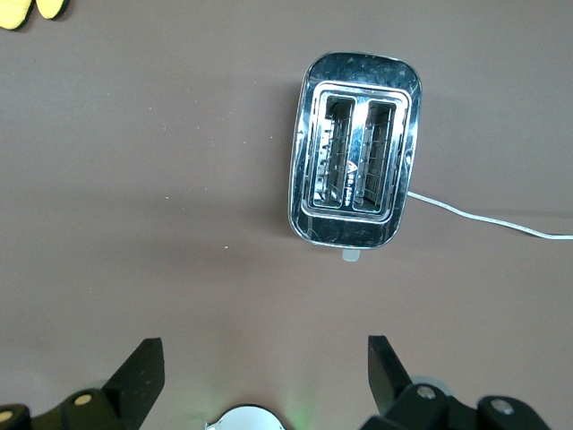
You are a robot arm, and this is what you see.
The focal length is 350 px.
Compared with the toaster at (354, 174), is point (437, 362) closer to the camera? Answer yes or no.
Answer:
no
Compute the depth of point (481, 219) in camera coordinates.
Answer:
Approximately 63.3 cm.
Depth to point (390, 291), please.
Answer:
Around 66.3 cm.
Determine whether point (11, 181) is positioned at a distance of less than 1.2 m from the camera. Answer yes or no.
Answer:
yes
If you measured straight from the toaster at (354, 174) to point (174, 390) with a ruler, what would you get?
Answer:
Straight line: 58.5 cm.
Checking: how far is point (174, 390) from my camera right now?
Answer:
About 70.9 cm from the camera.
